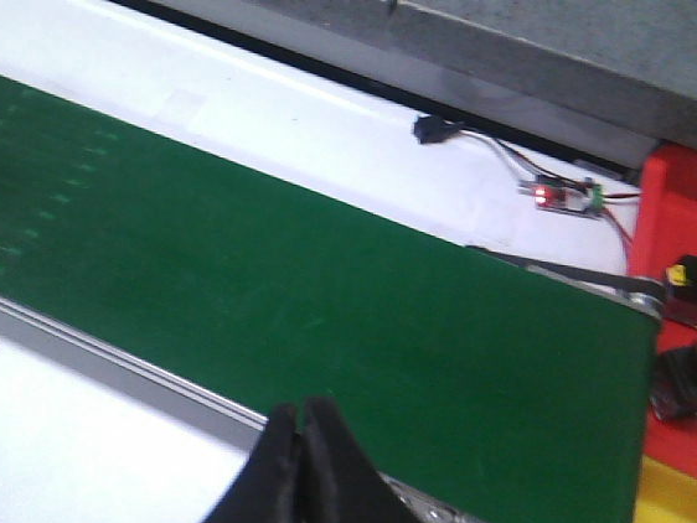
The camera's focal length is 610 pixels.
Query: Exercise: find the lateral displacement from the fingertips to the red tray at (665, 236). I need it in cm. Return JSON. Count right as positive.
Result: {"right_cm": 26.7}
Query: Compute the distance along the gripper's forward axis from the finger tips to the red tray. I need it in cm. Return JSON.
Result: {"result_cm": 34.3}
